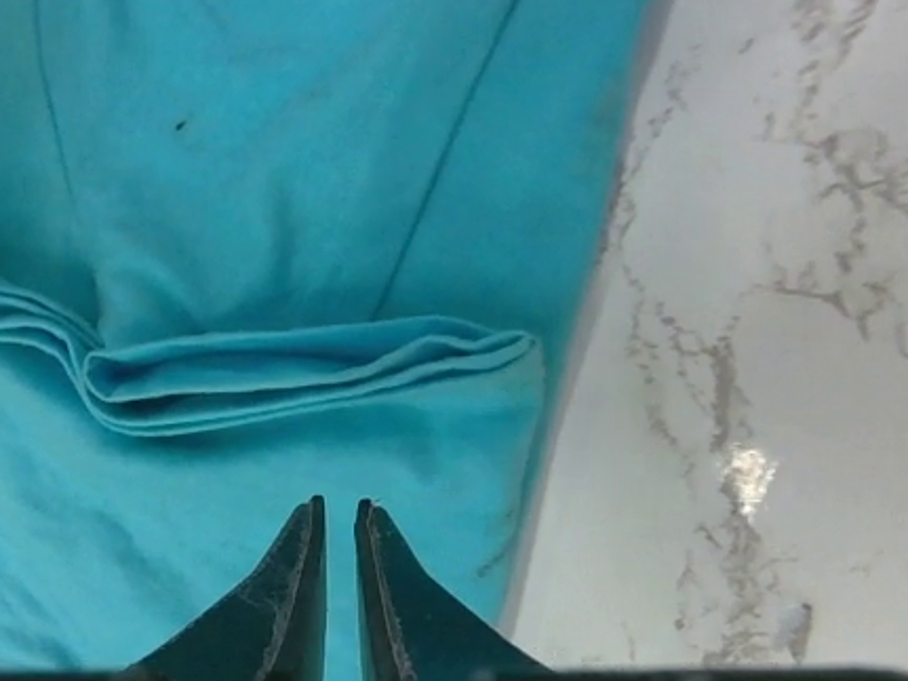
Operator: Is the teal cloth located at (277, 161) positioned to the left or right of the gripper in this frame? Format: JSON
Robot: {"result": "left"}
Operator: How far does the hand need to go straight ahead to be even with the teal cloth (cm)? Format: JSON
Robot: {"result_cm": 10.3}
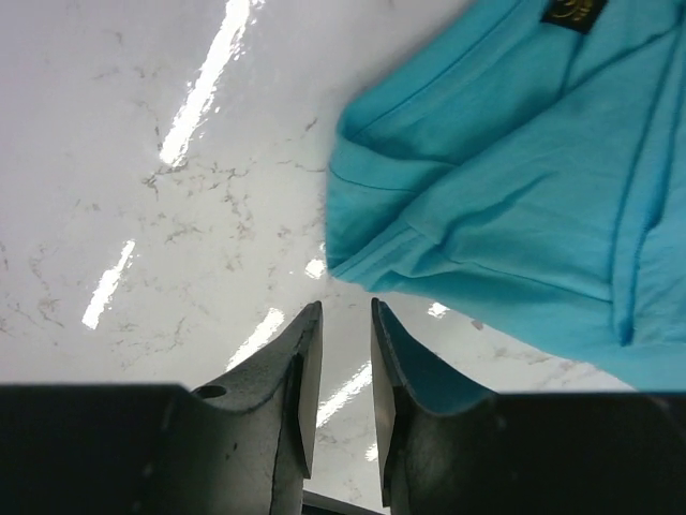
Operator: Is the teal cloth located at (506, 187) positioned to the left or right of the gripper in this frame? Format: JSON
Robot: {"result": "right"}
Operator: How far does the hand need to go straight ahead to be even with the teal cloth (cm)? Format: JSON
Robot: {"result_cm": 6.1}
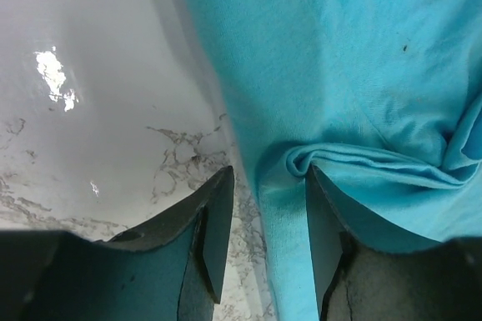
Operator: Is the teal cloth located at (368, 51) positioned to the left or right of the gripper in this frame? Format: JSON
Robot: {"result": "right"}
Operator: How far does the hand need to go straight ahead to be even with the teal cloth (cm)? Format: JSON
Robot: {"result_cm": 4.1}
